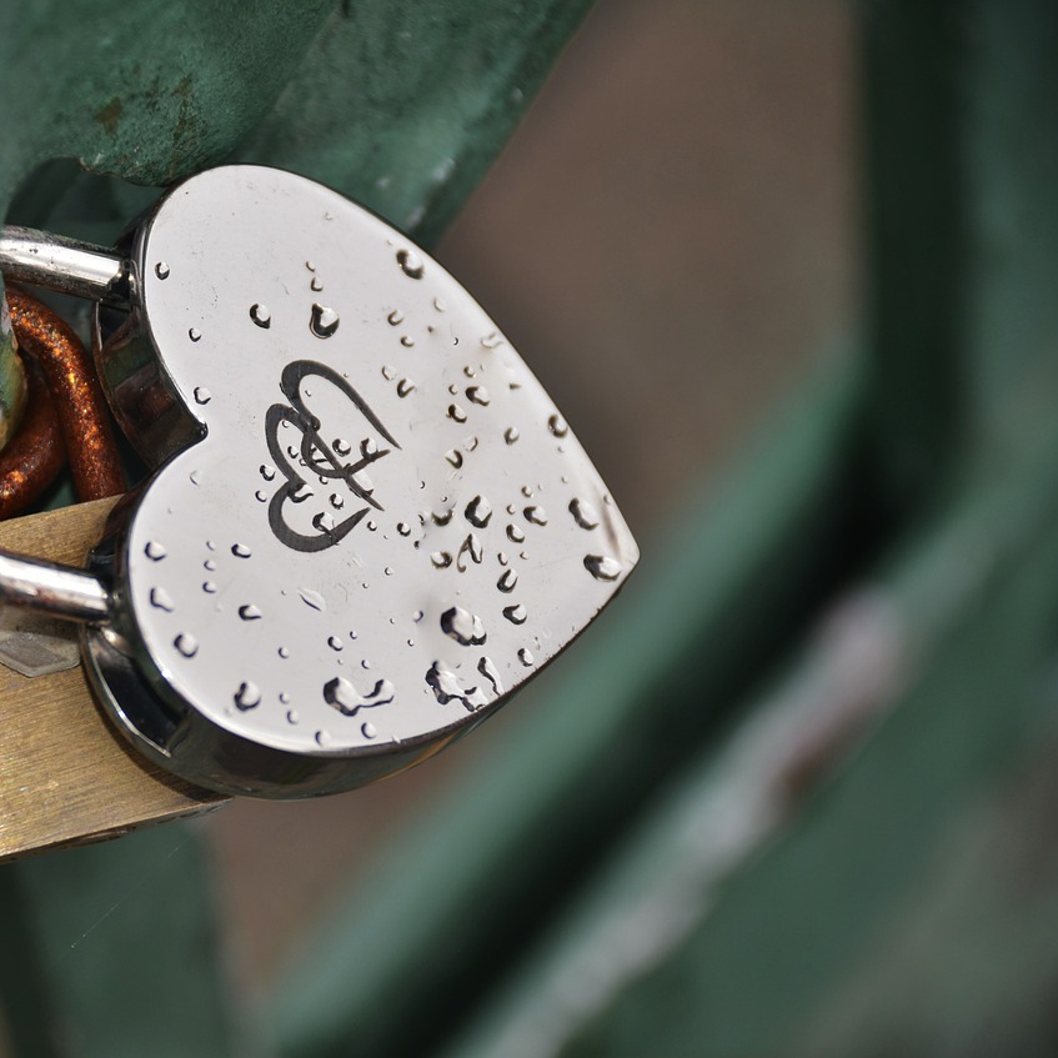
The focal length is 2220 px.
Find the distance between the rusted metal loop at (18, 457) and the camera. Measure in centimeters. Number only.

20.5

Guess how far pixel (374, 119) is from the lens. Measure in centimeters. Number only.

22.3

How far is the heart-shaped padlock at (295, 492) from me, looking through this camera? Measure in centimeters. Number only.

19.8

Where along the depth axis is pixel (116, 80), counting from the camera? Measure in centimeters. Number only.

18.4

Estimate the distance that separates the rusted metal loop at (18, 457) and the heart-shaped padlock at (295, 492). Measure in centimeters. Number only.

2.7

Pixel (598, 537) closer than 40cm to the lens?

yes

